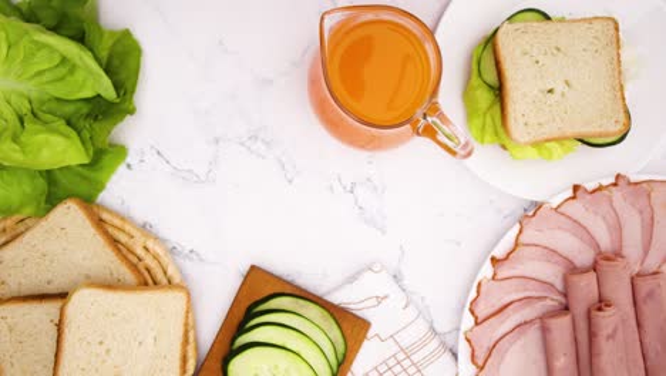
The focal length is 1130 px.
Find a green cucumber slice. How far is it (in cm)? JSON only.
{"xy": [298, 326], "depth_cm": 90.3}
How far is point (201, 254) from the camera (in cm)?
94.3
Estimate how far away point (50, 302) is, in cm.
90.4
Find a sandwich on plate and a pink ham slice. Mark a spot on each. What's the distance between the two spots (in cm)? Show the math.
Sandwich on plate: at (548, 86), depth ≈ 93.6 cm
Pink ham slice: at (632, 218), depth ≈ 96.3 cm
Offset in the image plane ≈ 13.4 cm
Depth offset = 96.3 − 93.6 = 2.7 cm
Straight-line distance = √(offset in the image plane² + depth offset²) = √(13.4² + 2.7²) = 13.7 cm
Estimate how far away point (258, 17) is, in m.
0.946
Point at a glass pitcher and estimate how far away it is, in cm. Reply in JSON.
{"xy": [380, 80], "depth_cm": 86.1}
